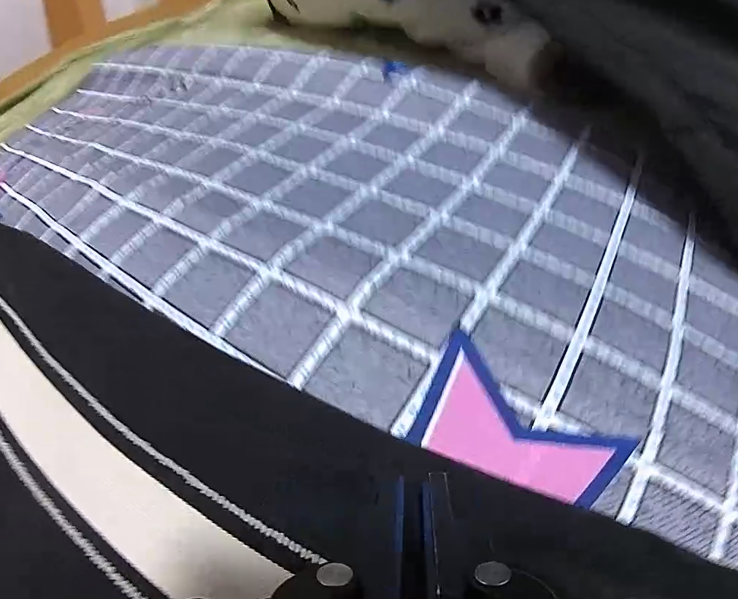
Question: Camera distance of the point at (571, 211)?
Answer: Its depth is about 22.4 cm.

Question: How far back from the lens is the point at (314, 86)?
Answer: The point at (314, 86) sits about 31.8 cm away.

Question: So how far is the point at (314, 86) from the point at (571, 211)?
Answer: Straight line: 21.2 cm.

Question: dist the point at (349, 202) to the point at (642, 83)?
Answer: Approximately 17.8 cm.

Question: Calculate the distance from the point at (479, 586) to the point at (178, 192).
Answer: They're about 25.2 cm apart.

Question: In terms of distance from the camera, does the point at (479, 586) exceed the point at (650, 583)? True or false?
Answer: False.

